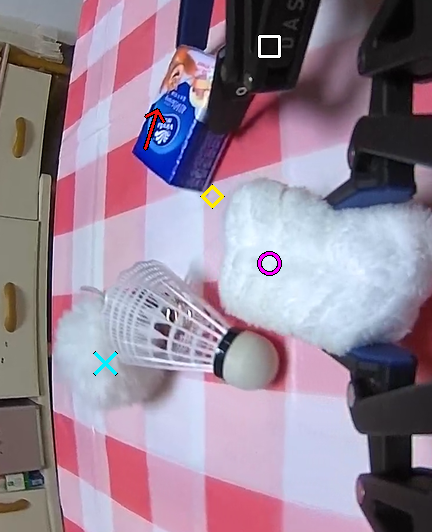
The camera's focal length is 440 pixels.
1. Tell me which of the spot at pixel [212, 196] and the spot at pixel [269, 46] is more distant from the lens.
The spot at pixel [212, 196]
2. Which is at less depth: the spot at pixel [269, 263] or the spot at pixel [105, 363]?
The spot at pixel [269, 263]
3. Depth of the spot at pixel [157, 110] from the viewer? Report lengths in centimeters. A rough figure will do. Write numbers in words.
Twenty-one centimetres
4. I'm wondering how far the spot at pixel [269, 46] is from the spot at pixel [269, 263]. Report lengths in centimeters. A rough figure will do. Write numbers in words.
Seven centimetres
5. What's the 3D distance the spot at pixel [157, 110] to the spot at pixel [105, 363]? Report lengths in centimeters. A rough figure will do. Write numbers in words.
Thirteen centimetres
